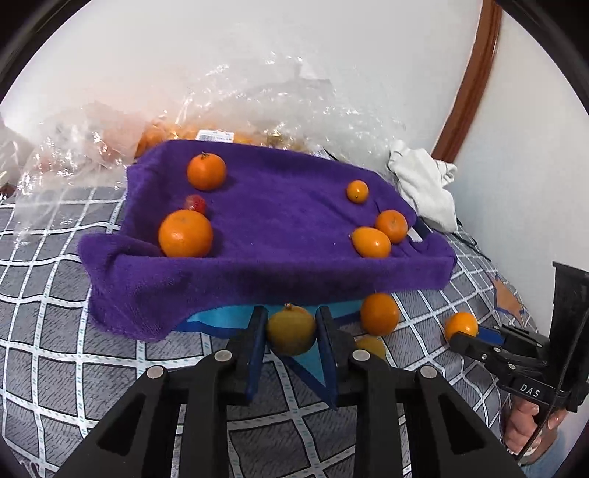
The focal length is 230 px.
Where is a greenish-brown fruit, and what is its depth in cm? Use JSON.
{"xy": [291, 327], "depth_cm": 10.5}
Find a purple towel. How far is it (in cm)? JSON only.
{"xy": [283, 218], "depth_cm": 22.6}
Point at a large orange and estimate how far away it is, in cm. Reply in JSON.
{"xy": [184, 234], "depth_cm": 13.8}
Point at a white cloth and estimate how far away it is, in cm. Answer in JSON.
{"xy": [422, 176], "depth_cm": 35.2}
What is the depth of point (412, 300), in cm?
20.3
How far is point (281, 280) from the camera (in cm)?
13.9
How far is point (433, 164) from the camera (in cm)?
35.2
